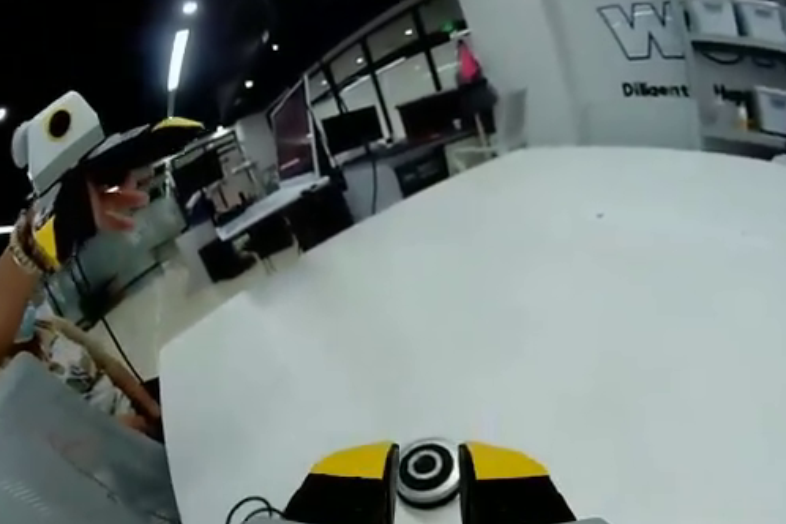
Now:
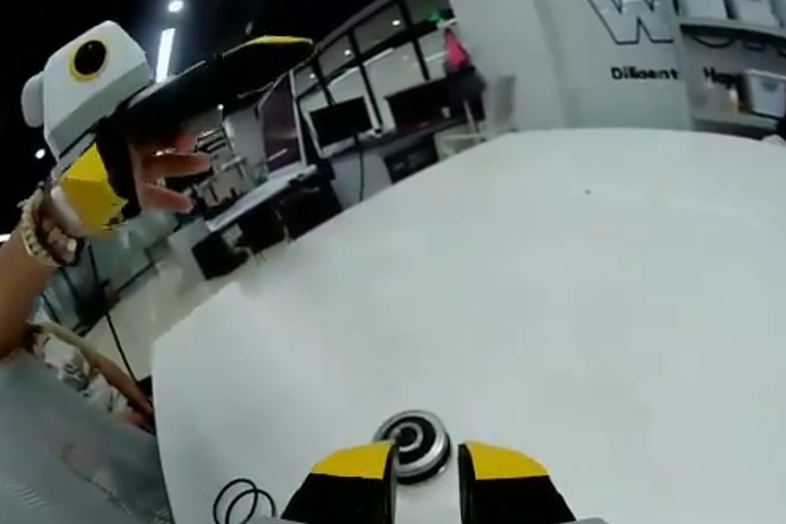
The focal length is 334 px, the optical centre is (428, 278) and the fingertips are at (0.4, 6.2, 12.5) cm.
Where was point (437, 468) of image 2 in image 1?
[453, 495]
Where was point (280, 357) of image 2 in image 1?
[291, 373]
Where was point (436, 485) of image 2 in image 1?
[451, 509]
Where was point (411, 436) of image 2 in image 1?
[429, 464]
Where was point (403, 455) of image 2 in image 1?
[421, 482]
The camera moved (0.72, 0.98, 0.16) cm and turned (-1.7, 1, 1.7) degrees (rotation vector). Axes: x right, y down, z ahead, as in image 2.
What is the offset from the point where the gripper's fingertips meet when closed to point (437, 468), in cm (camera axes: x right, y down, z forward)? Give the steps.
Same point in image 1: (453, 495)
Lens distortion: too large to triangulate
Depth by eye ≈ 15.3 cm
Right of the camera ≈ 0.4 cm
Down from the camera ≈ 9.8 cm
From the fingertips = (right, down, depth) − fingertips = (0.4, 9.8, 15.3) − (0.4, 6.2, 12.5) = (0.0, 3.6, 2.8) cm
Is that point where the fingertips would close? no
